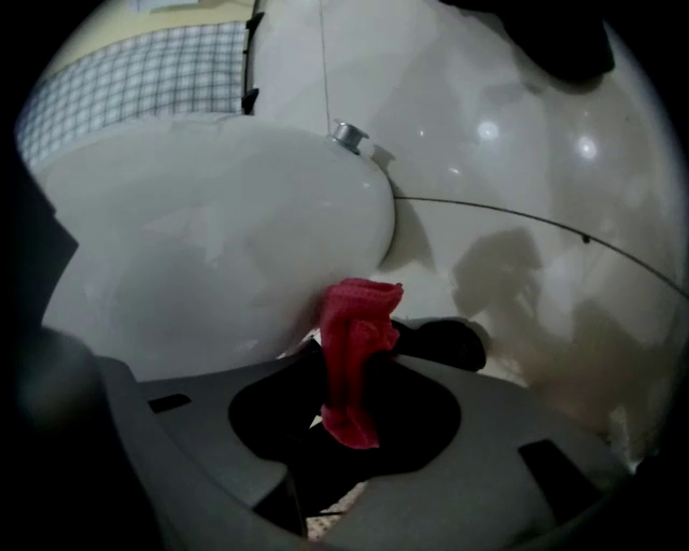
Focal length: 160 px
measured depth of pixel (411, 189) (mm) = 200
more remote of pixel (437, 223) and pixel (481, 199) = pixel (437, 223)
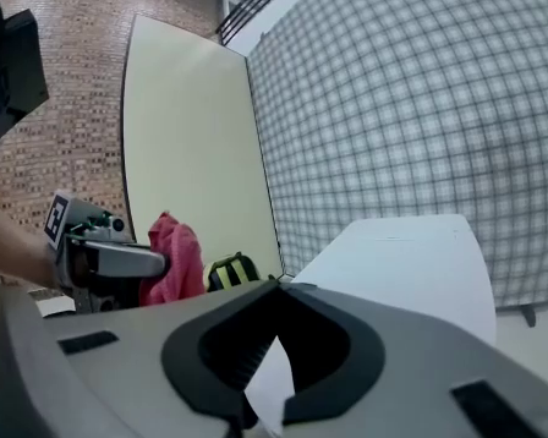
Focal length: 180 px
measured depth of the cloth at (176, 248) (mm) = 162
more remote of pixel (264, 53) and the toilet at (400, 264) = pixel (264, 53)
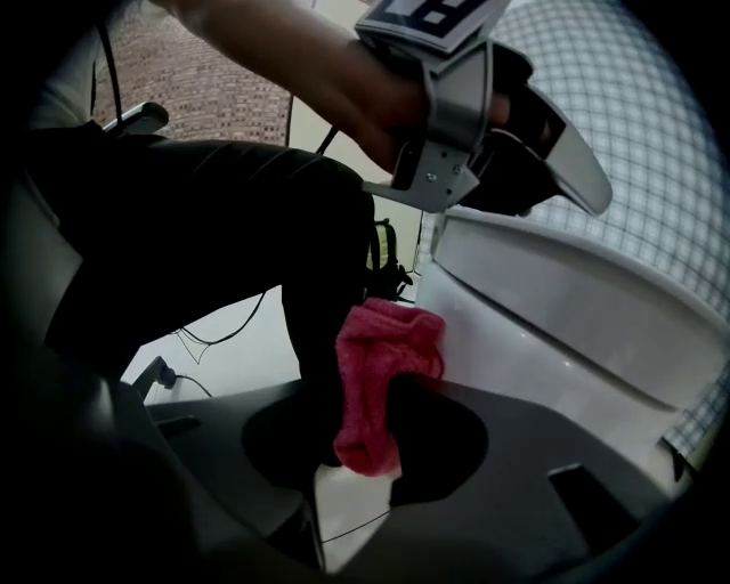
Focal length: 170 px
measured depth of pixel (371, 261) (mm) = 706
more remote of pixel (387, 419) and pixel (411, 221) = pixel (411, 221)
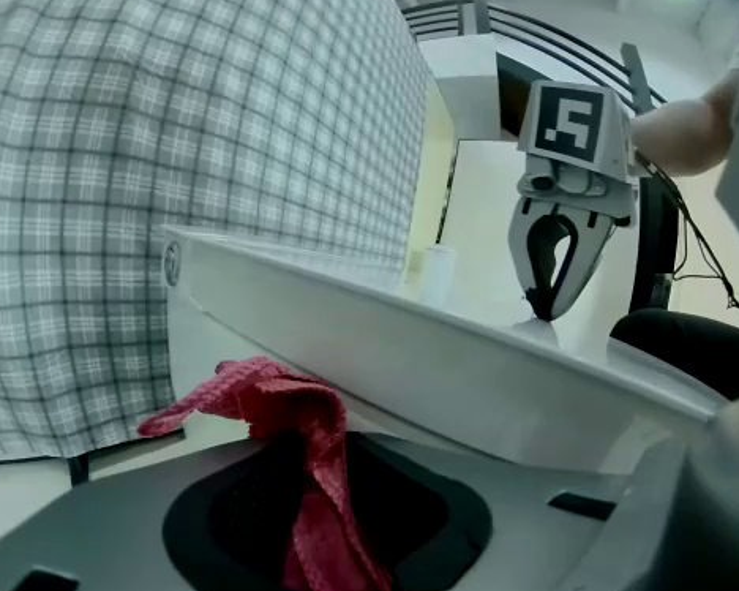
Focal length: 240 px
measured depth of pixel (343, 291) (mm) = 110
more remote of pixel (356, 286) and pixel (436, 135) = pixel (436, 135)
